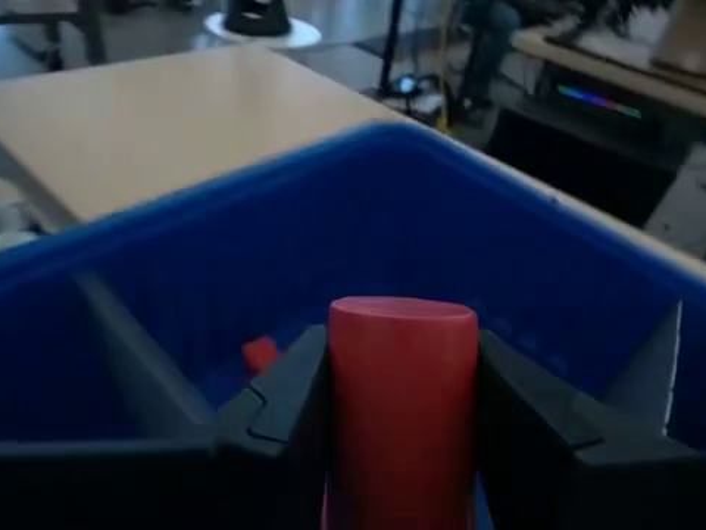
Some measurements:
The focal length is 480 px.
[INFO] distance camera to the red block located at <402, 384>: 0.080 m.
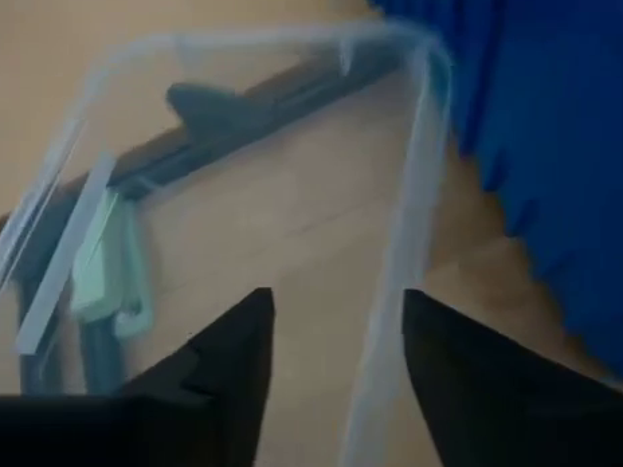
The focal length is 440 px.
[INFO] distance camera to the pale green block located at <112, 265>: 0.331 m.
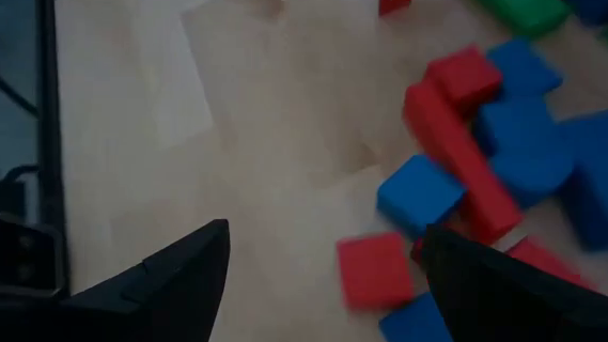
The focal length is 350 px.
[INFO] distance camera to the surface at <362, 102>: 0.234 m.
